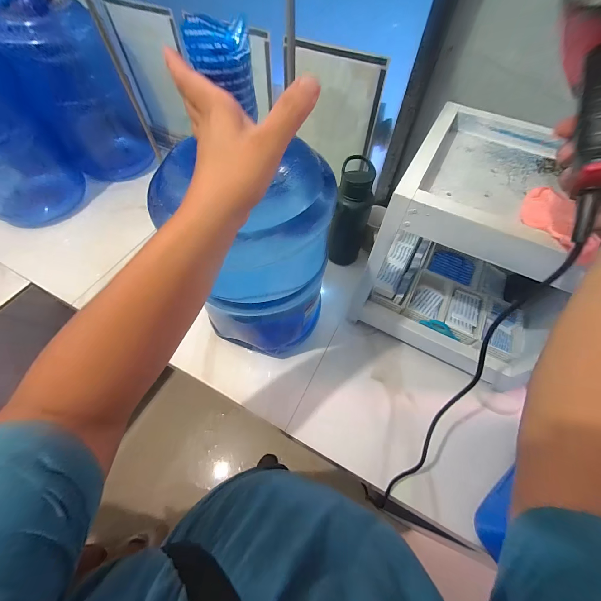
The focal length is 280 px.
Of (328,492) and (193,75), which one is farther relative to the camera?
(328,492)

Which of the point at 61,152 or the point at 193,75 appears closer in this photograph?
the point at 193,75

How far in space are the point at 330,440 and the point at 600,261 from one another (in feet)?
1.573

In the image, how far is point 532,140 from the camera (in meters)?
0.460

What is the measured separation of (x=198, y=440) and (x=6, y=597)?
4.560ft

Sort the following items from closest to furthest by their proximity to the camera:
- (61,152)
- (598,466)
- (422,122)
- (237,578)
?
(598,466)
(237,578)
(422,122)
(61,152)

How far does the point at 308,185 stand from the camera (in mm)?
345

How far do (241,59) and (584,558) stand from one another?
1.501ft

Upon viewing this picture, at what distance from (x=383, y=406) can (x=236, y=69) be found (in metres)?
0.575

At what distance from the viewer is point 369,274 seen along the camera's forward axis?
508 mm

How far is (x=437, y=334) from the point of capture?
569 mm

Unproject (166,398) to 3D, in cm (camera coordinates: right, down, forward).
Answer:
(-66.9, 48.8, 138.4)

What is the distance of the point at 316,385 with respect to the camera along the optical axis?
599 mm

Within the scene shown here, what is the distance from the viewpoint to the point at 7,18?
0.614 metres

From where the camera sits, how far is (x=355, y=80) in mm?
582

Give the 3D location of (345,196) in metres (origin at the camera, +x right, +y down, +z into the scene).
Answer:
(0.099, -0.225, 0.602)

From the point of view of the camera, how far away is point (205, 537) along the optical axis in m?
0.282

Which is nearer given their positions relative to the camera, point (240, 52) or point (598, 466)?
point (598, 466)

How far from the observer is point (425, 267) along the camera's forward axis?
64.7cm

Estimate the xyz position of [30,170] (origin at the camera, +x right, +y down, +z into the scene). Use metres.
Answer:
(-0.751, -0.360, 0.771)

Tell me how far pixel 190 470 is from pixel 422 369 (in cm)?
127.0

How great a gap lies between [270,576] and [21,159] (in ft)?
3.521

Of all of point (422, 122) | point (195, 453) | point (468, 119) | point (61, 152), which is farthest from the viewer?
point (195, 453)
